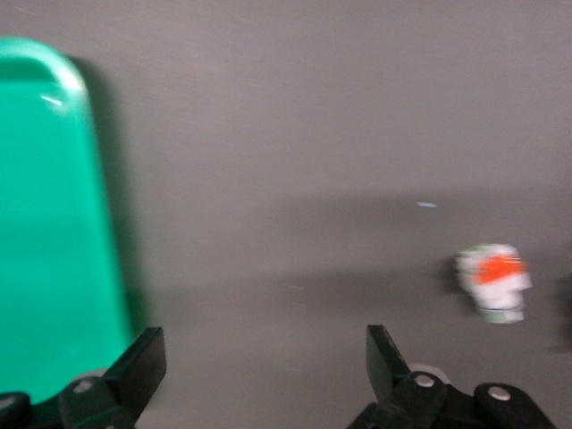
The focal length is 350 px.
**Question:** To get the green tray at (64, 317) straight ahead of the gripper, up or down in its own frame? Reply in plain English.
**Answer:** In the gripper frame, the vertical direction toward the green tray at (64, 317) is down.

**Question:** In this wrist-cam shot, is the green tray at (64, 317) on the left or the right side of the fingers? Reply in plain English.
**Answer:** In the photo, the green tray is found to the left of the gripper.

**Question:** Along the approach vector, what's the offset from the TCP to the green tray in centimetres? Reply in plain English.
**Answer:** Along the tool axis, the green tray sits beyond the tool tip by 15.3 cm.

